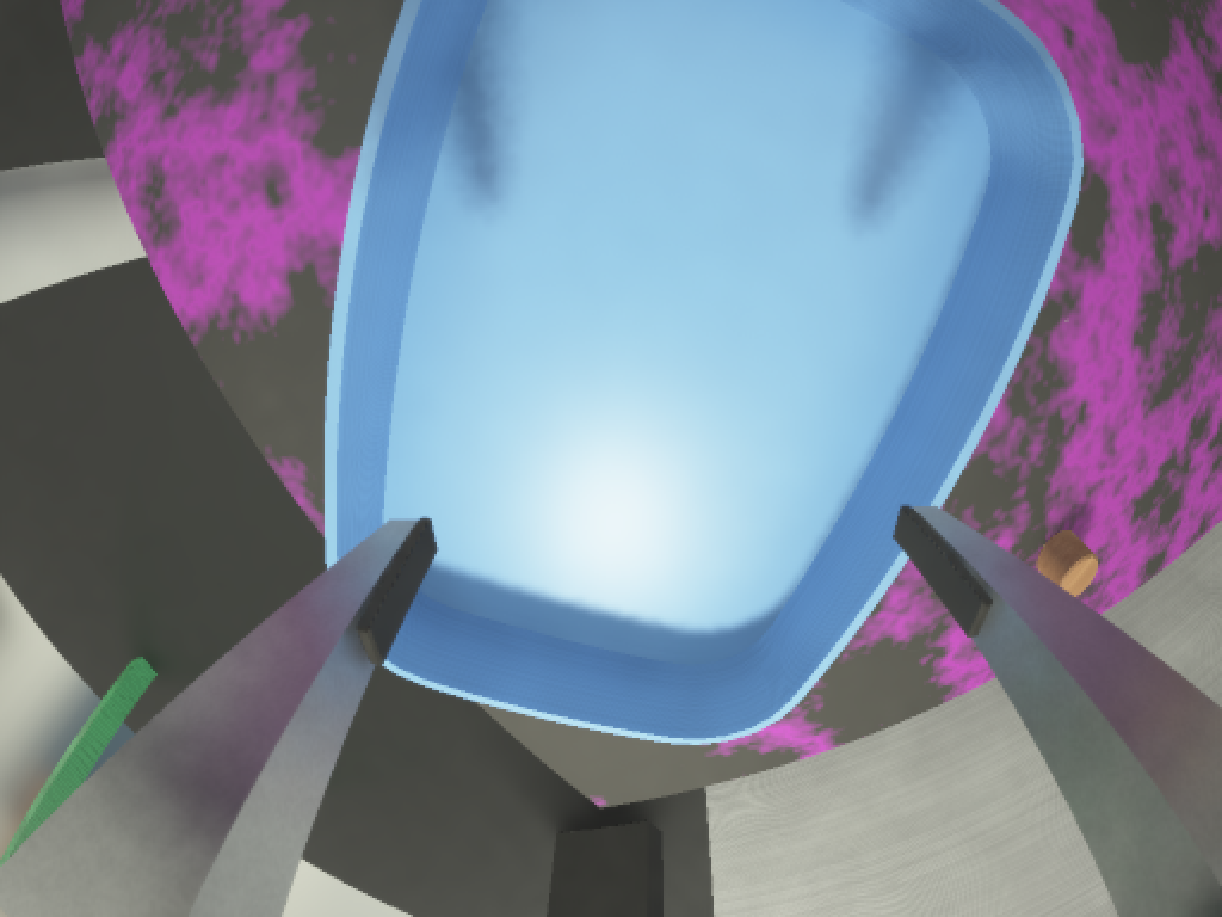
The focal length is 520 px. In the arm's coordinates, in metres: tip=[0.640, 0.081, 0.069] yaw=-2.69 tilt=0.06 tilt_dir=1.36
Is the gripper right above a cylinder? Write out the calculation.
Cylinder: pixel (1068, 562)
Where the gripper would land: (659, 392)
Gap right in the image: about 0.186 m
Gap up in the image: about -0.066 m
Image right, in the arm's axes = (cos(yaw), sin(yaw)) = (cos(-2.69), sin(-2.69)) = (-0.900, -0.436)
Image up, in the arm's axes = (-sin(yaw), cos(yaw)) = (0.436, -0.900)
Move = gap right * image right + gap up * image up = 0.186 * (-0.900, -0.436) + (-0.066) * (0.436, -0.900) = (-0.196, -0.022) m
New position = tip + move = (0.640, 0.081) + (-0.196, -0.022) = (0.444, 0.059) m
Distance to move = sqrt((-0.196)^2 + (-0.022)^2) = 0.197 m
Lined up (within 0.02 m)? 0.197 >= 0.02, so no
